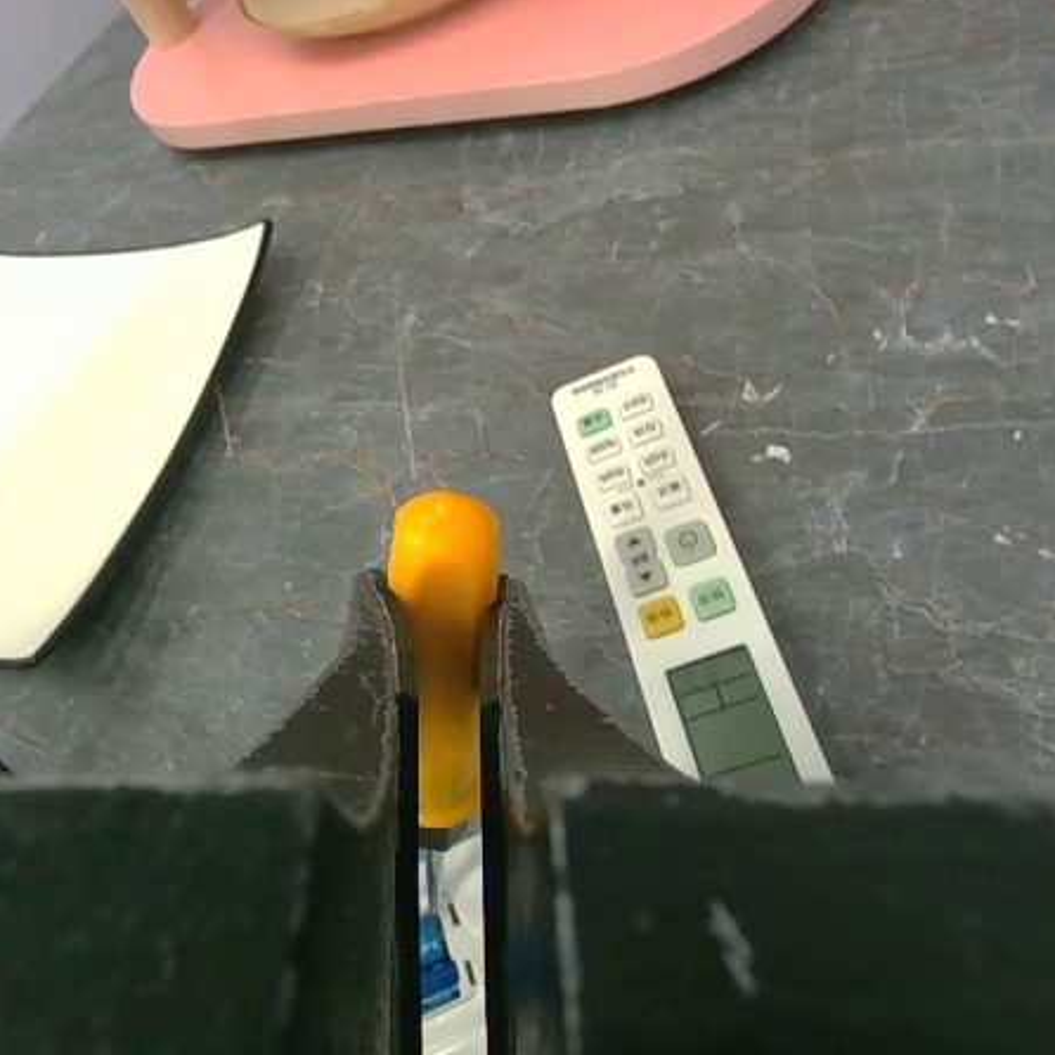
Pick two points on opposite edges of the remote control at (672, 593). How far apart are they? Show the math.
True size ≈ 3.5 cm
Endpoints: (620, 616), (742, 565)
Size in the image = √((742 − 620)² + (616 − 565)²) = 132 px
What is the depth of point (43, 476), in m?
0.391
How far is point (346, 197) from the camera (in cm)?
43.8
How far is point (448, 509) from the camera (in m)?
0.128
